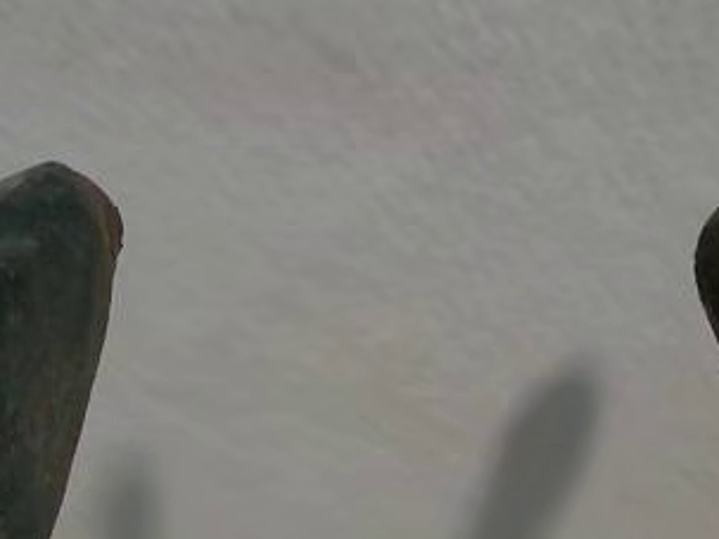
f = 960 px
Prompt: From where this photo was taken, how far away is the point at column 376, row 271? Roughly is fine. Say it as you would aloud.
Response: Sixteen centimetres.

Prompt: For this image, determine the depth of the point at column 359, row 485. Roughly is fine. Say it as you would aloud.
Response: Twenty centimetres.

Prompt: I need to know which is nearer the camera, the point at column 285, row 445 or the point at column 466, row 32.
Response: The point at column 466, row 32.

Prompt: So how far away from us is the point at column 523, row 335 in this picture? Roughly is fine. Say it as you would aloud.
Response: Sixteen centimetres.

